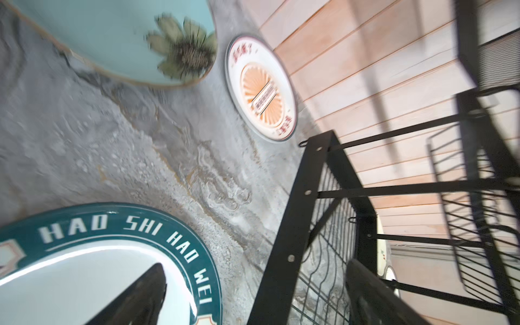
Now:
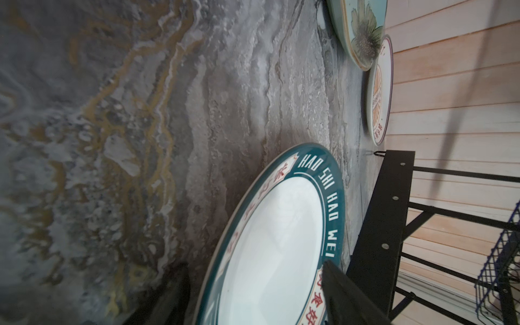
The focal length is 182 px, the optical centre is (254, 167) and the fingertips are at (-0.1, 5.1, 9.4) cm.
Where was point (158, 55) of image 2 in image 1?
out of view
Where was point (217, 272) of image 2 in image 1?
out of view
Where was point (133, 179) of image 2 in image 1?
out of view
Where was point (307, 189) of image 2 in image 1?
[122, 249]
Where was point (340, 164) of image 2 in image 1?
[217, 185]
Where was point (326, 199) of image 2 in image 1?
[167, 243]
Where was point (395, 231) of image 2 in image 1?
[301, 236]
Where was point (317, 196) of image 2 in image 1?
[149, 248]
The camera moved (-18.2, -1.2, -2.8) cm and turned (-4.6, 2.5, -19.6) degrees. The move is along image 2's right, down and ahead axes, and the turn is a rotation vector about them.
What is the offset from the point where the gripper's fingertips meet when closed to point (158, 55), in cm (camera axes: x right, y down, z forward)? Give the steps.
Match in image 1: out of view, so can't triangulate
Depth by eye ≈ 7.7 cm
Right of the camera ≈ -4.1 cm
Down from the camera ≈ -4.4 cm
Offset = (right, down, depth) - fingertips = (-4.1, -4.4, 7.7) - (-0.1, 5.1, 9.4) = (-4.0, -9.5, -1.7) cm
Is that point where the fingertips would close? no
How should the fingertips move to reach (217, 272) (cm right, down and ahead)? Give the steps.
Match in image 1: out of view, so can't triangulate
Depth by eye ≈ 7.6 cm
Right of the camera ≈ -1.5 cm
Down from the camera ≈ 4.1 cm
Offset = (right, down, depth) - fingertips = (-1.5, 4.1, 7.6) - (-0.1, 5.1, 9.4) = (-1.4, -1.0, -1.8) cm
Is that point where the fingertips would close? maybe
